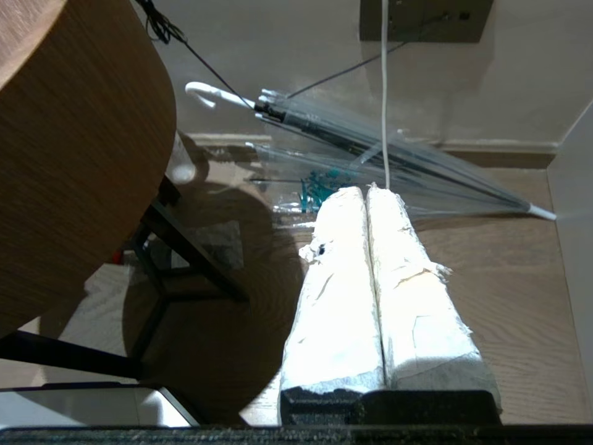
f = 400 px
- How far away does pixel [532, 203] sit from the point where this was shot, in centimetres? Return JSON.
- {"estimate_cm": 79.5}
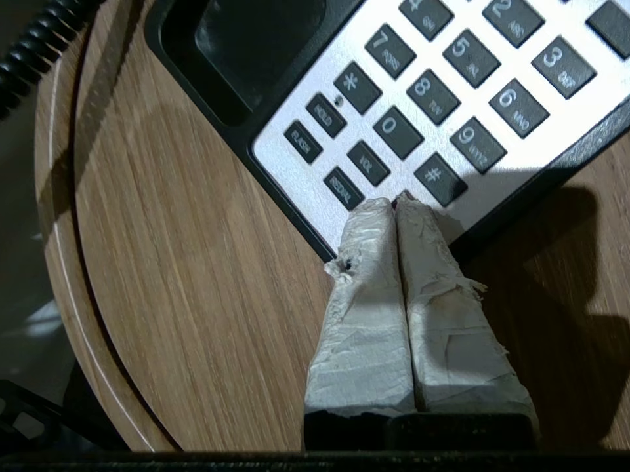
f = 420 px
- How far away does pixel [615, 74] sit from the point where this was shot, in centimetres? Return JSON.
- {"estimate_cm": 10.3}
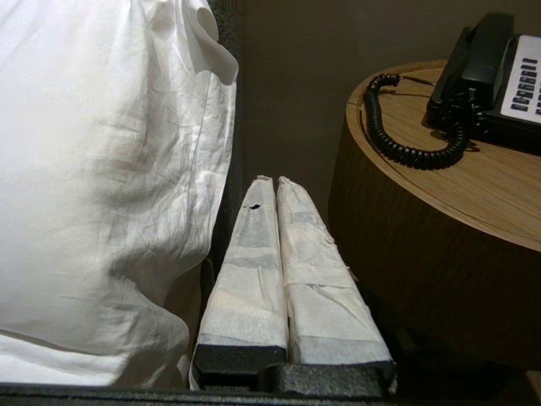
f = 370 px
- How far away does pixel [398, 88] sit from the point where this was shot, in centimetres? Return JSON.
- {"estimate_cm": 50.0}
